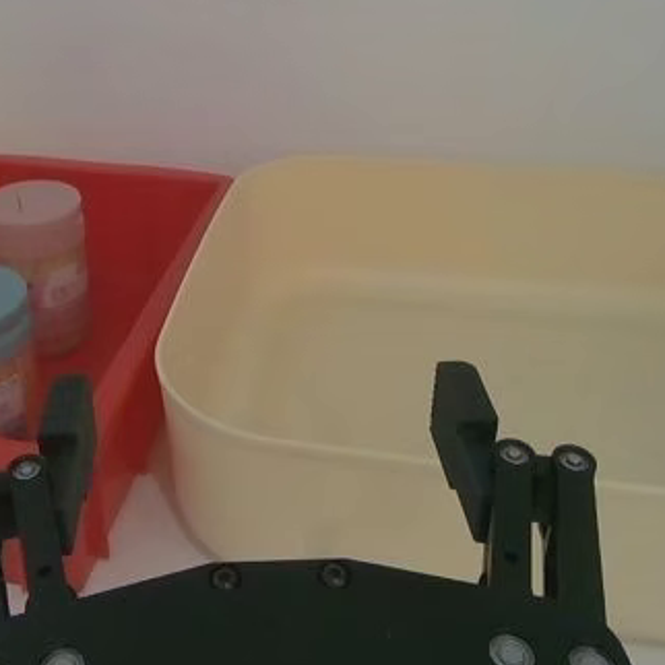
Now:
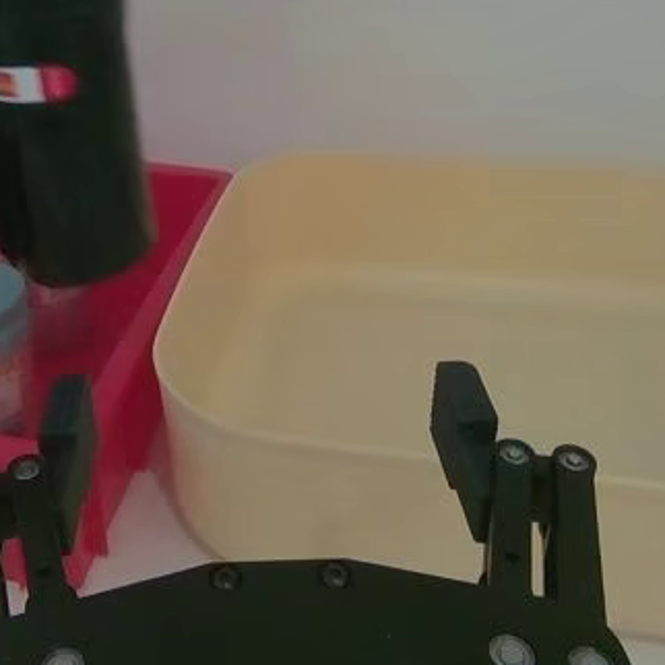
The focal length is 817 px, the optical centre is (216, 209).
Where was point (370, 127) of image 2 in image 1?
[371, 130]
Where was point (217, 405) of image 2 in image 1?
[218, 408]
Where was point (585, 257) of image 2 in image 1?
[585, 260]
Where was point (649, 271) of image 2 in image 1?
[649, 275]
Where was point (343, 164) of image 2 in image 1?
[344, 168]
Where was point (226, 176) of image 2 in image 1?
[226, 180]
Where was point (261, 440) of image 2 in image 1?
[262, 444]
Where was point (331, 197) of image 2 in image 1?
[332, 200]
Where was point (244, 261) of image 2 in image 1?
[245, 264]
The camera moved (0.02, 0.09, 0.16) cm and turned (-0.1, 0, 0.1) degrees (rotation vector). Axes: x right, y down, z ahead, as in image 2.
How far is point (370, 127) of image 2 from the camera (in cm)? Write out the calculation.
Same point in image 1: (371, 130)
Lens distortion: small
Without the rotation = (371, 130) rotated by (0.1, 0, -0.1) degrees = (371, 128)
Parallax in x = 371 − 370 = 1 px, too small to triangulate
Estimated depth ≈ 46.7 cm
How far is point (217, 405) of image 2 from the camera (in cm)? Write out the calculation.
Same point in image 1: (218, 408)
Lens distortion: small
Without the rotation = (218, 408) rotated by (0.1, 0, -0.1) degrees = (218, 406)
Parallax in x = 218 − 217 = 1 px, too small to triangulate
Estimated depth ≈ 36.4 cm
